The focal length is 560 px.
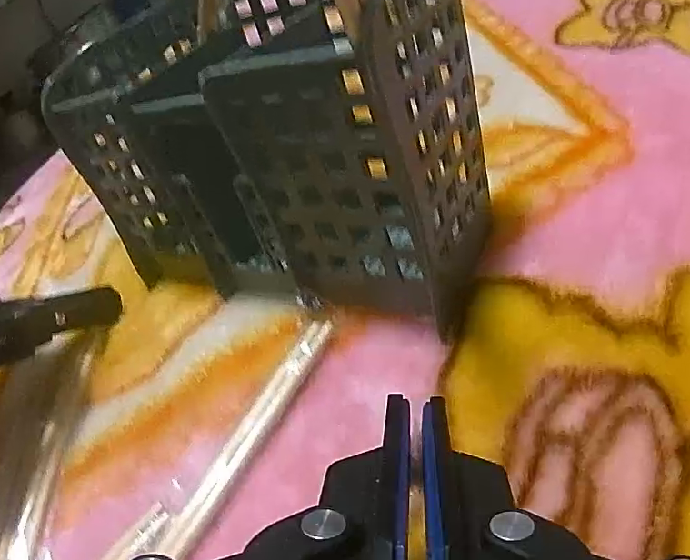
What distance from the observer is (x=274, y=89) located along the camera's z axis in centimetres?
15.7

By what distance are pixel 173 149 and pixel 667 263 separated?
19.4 cm

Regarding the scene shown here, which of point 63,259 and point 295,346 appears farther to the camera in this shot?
point 63,259

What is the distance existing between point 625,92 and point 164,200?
248 millimetres

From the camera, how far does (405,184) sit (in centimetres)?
16.2

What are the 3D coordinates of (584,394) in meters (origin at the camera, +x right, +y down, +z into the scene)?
(0.075, 0.037, 0.163)

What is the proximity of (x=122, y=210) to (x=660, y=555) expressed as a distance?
0.855ft

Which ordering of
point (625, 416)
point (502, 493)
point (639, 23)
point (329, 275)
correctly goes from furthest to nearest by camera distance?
point (639, 23), point (329, 275), point (625, 416), point (502, 493)

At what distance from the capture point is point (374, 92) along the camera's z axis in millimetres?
143

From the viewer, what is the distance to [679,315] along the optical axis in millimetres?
162

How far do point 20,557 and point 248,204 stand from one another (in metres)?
0.179

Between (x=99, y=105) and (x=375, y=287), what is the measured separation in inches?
5.26

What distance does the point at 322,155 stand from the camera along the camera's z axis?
169mm

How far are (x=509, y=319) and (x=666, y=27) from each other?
285 mm

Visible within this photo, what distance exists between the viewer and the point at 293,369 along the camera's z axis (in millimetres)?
207

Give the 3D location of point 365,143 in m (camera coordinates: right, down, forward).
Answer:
(0.005, -0.039, 0.157)

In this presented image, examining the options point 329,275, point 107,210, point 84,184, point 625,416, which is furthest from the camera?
point 84,184

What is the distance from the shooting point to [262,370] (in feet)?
0.712

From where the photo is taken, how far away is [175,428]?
0.211m

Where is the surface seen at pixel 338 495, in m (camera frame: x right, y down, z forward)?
(-0.002, 0.038, 0.093)

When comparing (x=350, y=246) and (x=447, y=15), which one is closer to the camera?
(x=447, y=15)

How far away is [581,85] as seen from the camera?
11.45 inches

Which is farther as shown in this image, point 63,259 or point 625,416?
point 63,259
